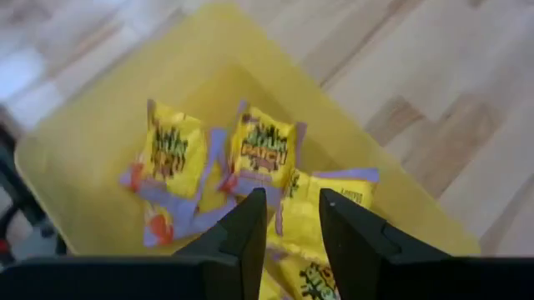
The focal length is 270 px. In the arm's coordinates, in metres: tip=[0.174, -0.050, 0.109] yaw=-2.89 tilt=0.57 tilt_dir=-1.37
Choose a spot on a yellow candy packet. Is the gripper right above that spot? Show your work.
Yellow candy packet: at (265, 142)
Going straight down, the gripper lands at: (280, 205)
Gap right in the image ≈ -0.011 m
Gap up in the image ≈ 0.049 m
Image right, in the arm's axes = (cos(yaw), sin(yaw)) = (cos(-2.89), sin(-2.89)) = (-0.969, -0.249)
Image up, in the arm's axes = (-sin(yaw), cos(yaw)) = (0.249, -0.969)
Move = gap right * image right + gap up * image up = -0.011 * (-0.969, -0.249) + 0.049 * (0.249, -0.969) = (0.023, -0.045) m
Target = tip + move = (0.174, -0.050) + (0.023, -0.045) = (0.197, -0.095) m
Distance to move = sqrt(0.023^2 + (-0.045)^2) = 0.051 m
Lined up (within 0.02 m)? 0.051 >= 0.02, so no
